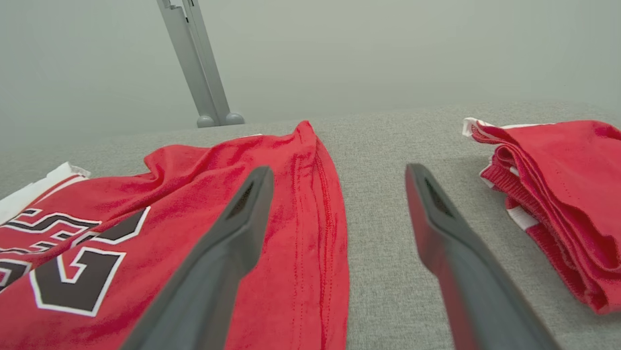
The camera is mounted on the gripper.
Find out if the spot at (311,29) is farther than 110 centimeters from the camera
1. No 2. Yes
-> 1. No
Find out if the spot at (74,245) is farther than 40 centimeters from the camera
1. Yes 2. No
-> 2. No
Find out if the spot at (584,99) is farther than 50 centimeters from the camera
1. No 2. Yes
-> 2. Yes
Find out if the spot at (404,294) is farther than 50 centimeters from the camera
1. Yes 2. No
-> 2. No
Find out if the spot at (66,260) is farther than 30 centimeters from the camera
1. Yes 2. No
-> 2. No
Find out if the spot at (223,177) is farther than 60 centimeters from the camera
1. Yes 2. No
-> 2. No
